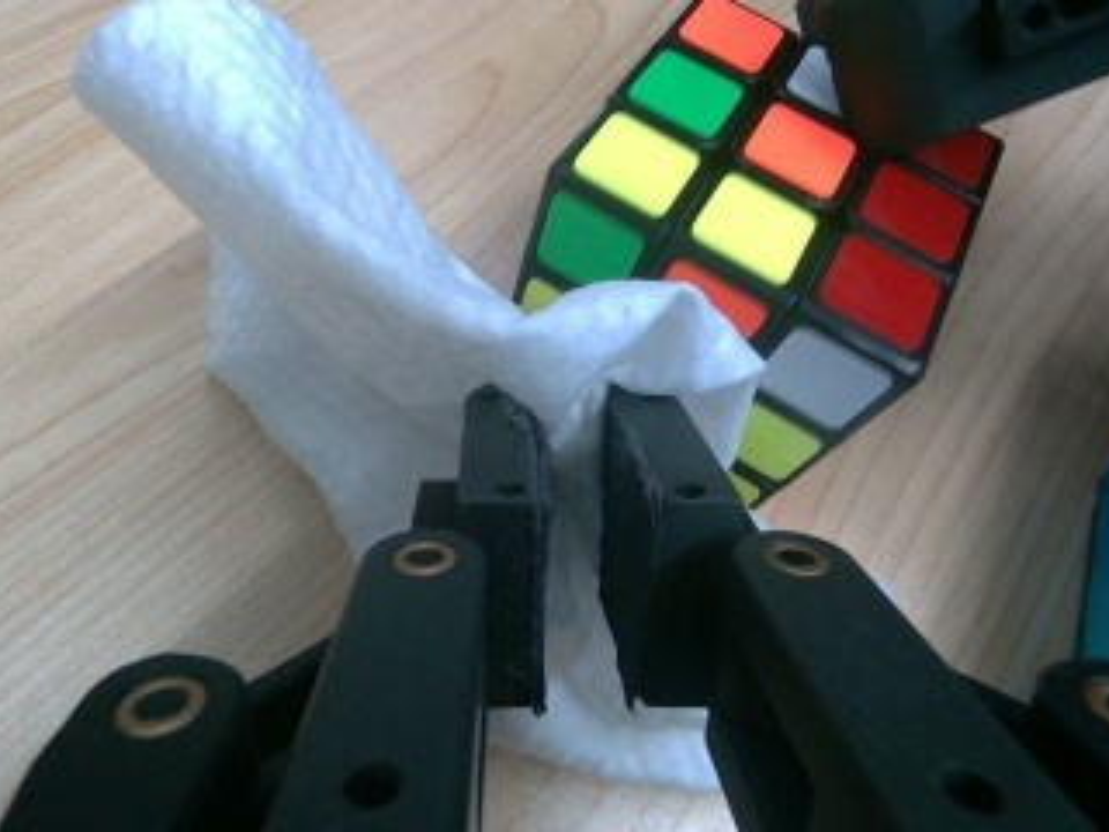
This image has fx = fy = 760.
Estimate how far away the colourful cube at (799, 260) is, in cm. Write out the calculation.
True size ≈ 5.9 cm
Opposite edges: (612, 102), (922, 363)
Apparent size = √((922 − 612)² + (363 − 102)²) = 405 px
Distance from the camera = focal length × true size ÷ apparent size = 760 × 5.9 ÷ 405 = 11.1 cm
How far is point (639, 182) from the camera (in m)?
0.110
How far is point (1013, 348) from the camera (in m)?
0.175
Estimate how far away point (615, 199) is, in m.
0.110
